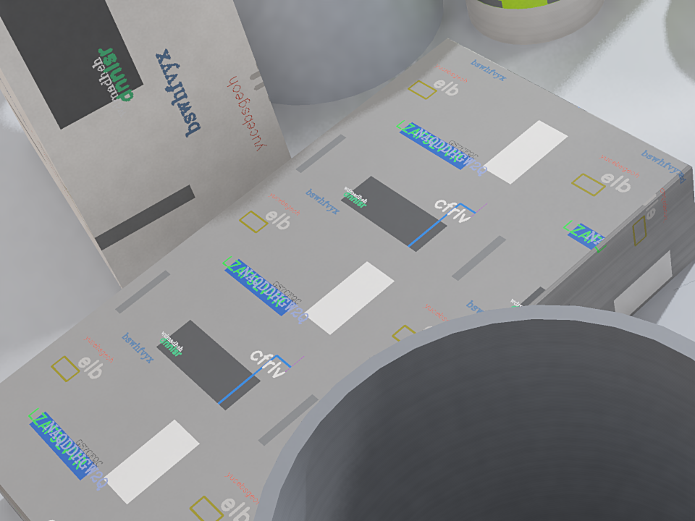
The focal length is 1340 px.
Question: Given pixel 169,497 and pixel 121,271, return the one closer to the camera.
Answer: Pixel 169,497

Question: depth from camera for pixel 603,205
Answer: 338 mm

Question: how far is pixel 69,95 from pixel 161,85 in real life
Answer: 26 mm

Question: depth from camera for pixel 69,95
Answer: 353 mm

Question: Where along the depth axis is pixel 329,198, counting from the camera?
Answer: 363 mm

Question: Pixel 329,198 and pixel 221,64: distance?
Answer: 49 mm

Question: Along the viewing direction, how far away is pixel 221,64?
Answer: 371 mm

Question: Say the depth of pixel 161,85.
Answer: 366 mm

